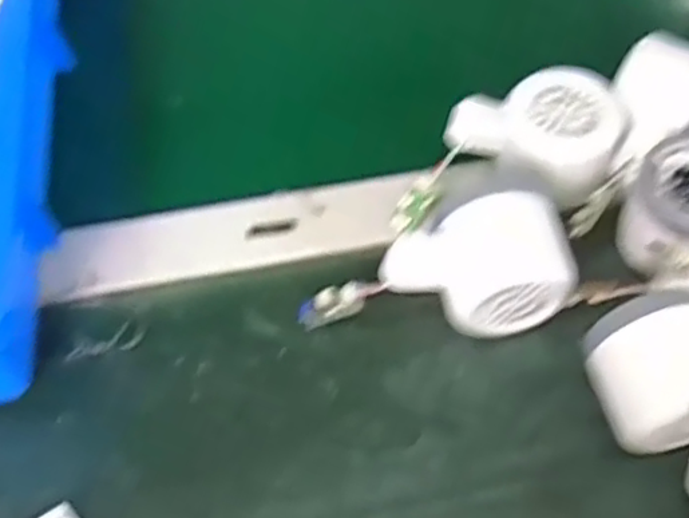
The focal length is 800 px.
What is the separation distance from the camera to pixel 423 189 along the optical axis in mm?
410

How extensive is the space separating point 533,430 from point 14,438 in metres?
0.23

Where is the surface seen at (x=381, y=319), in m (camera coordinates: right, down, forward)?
(0.020, 0.030, 0.390)

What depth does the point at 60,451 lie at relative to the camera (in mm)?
366

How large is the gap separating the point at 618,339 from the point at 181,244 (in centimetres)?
22.6

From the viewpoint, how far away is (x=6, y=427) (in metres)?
0.37

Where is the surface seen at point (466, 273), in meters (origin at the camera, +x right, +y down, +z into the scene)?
(0.056, 0.007, 0.358)

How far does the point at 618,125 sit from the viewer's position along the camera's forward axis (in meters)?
0.38

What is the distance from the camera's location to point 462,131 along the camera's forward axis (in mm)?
409

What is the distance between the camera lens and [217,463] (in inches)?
14.13

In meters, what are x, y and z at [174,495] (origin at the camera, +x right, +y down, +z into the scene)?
(-0.071, 0.103, 0.353)

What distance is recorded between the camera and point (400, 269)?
1.189 feet

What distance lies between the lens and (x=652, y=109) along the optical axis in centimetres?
40.2

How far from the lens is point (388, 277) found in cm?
36.4

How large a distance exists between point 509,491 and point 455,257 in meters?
0.11

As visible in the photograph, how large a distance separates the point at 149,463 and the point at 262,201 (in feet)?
0.48
